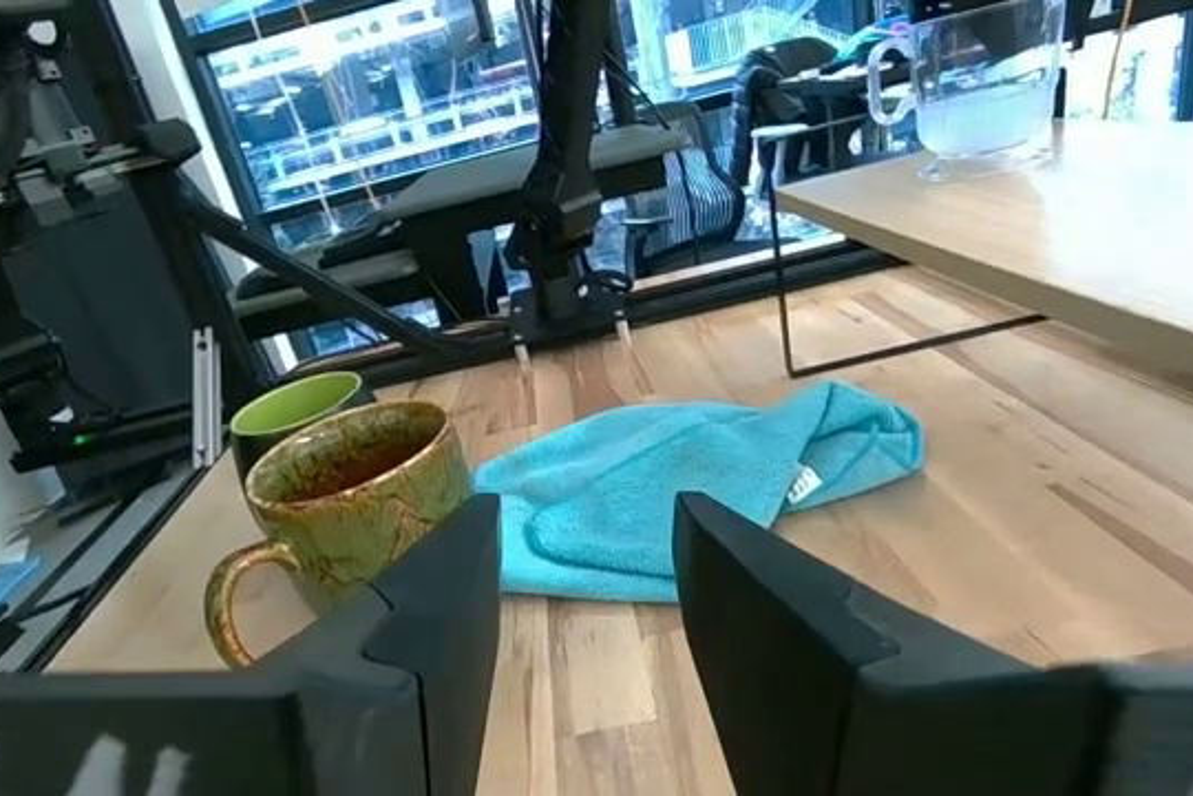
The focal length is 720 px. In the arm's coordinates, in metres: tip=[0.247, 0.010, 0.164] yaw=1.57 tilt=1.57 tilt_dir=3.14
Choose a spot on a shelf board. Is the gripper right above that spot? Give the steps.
Shelf board: pixel (1112, 211)
Where the gripper would land: below the picture
Offset right in the picture ≈ 0.238 m
Offset up in the picture ≈ 0.214 m
Picture right, in the arm's axes = (cos(yaw), sin(yaw)) = (cos(1.57), sin(1.57)) = (0.001, 1.000)
Picture up, in the arm's axes = (-sin(yaw), cos(yaw)) = (-1.000, 0.001)
Move = offset right · picture right + offset up · picture up = 0.238 · (0.001, 1.000) + 0.214 · (-1.000, 0.001) = (-0.214, 0.238) m
New position = tip + move = (0.247, 0.010) + (-0.214, 0.238) = (0.033, 0.248) m
Length of the move = √((-0.214)² + 0.238²) = 0.320 m
Lined up (within 0.02 m)? 0.320 ≥ 0.02, so no
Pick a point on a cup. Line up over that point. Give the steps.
Cup: pixel (979, 87)
Where the gripper would land: below the picture
Offset right in the picture ≈ 0.267 m
Offset up in the picture ≈ 0.359 m
Picture right, in the arm's axes = (cos(yaw), sin(yaw)) = (cos(1.57), sin(1.57)) = (0.001, 1.000)
Picture up, in the arm's axes = (-sin(yaw), cos(yaw)) = (-1.000, 0.001)
Move = offset right · picture right + offset up · picture up = 0.267 · (0.001, 1.000) + 0.359 · (-1.000, 0.001) = (-0.359, 0.267) m
New position = tip + move = (0.247, 0.010) + (-0.359, 0.267) = (-0.112, 0.277) m
Length of the move = √((-0.359)² + 0.267²) = 0.447 m
Lined up already (within 0.02 m)? 0.447 ≥ 0.02, so no
